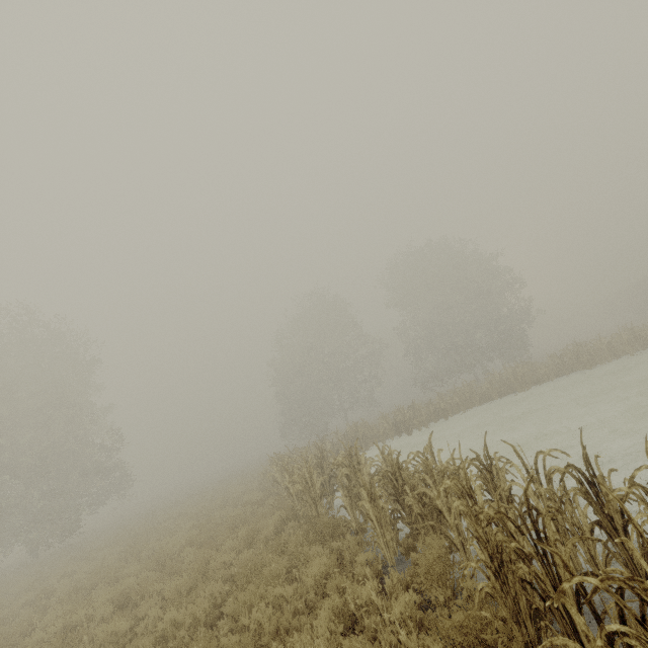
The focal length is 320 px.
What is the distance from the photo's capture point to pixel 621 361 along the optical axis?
2041 cm

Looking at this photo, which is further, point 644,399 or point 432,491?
point 644,399

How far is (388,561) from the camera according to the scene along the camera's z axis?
602 centimetres

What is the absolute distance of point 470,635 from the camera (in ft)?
10.4

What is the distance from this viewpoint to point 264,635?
15.4 ft

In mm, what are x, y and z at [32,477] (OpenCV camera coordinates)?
(-17786, 9373, 19797)

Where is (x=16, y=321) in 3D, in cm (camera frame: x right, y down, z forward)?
(-2395, -20, 2525)

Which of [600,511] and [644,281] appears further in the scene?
[644,281]

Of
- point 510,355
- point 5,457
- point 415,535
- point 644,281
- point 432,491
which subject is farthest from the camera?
point 644,281

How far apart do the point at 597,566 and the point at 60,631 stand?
1081cm

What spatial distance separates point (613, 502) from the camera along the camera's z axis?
11.6 feet

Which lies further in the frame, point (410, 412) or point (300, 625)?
point (410, 412)

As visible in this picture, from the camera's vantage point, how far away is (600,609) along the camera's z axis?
3611 mm

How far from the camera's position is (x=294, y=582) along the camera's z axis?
6.43 meters

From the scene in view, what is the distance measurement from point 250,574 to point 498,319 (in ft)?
110

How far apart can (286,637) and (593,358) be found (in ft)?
82.6

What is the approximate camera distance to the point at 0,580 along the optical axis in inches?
713

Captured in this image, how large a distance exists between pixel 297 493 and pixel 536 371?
68.7ft

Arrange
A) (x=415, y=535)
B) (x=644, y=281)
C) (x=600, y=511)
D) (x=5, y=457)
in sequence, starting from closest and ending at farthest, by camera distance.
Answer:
(x=600, y=511), (x=415, y=535), (x=5, y=457), (x=644, y=281)

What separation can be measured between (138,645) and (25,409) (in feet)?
82.3
